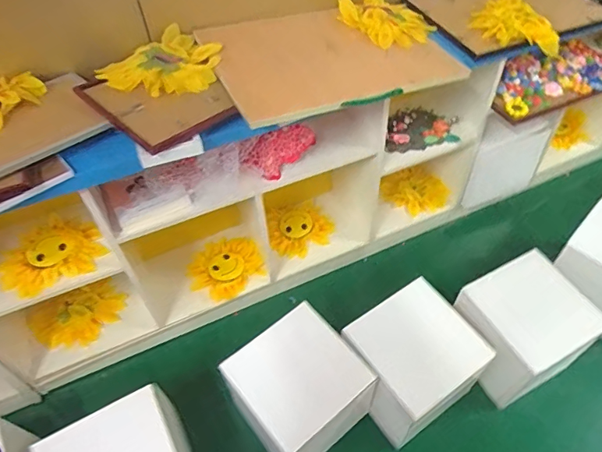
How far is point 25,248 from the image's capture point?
1.356m

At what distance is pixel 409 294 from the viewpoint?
137.3 cm

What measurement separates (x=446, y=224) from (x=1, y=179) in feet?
4.967

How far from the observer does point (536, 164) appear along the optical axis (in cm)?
176.8

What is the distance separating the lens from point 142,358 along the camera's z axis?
65.82 inches

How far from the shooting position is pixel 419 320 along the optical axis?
130.0cm

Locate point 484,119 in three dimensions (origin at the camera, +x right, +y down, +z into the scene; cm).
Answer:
(59.2, -34.3, 148.7)

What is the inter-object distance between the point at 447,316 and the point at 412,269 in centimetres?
65.7

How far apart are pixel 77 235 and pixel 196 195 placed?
394 millimetres

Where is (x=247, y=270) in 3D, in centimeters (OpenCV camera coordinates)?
(-18.7, 15.8, 166.0)

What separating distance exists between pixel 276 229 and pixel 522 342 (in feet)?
3.058

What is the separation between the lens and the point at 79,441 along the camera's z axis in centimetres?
115.9

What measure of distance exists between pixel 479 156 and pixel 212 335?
1175mm

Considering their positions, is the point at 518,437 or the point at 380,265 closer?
the point at 518,437

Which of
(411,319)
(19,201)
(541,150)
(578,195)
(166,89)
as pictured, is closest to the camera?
(19,201)

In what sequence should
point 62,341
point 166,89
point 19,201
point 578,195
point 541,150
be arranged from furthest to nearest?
point 578,195, point 541,150, point 62,341, point 166,89, point 19,201

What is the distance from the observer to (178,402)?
1652mm

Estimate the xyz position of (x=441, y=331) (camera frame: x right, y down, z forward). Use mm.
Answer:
(385, 288, 1267)

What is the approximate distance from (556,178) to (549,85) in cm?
67.3

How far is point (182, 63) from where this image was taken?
1.179 metres

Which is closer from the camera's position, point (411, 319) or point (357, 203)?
point (411, 319)

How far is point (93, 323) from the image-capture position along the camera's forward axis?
162.2 centimetres

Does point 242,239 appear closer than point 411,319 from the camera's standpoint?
No
